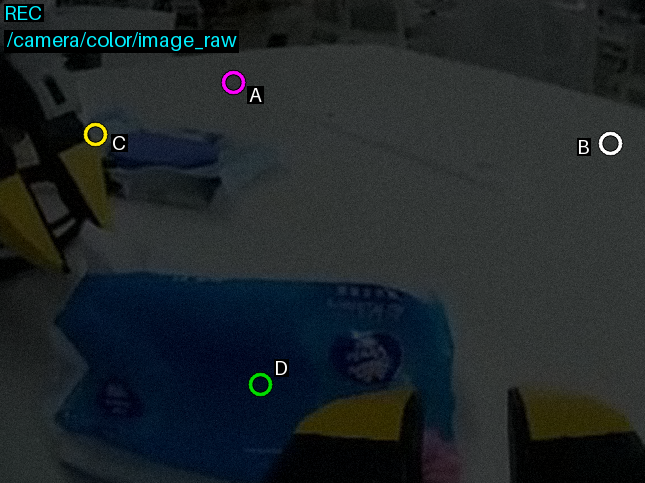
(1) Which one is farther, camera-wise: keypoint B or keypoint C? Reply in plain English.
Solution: That would be keypoint B.
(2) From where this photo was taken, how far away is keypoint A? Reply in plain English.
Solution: I'd say 698mm.
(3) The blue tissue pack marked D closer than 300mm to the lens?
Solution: Yes
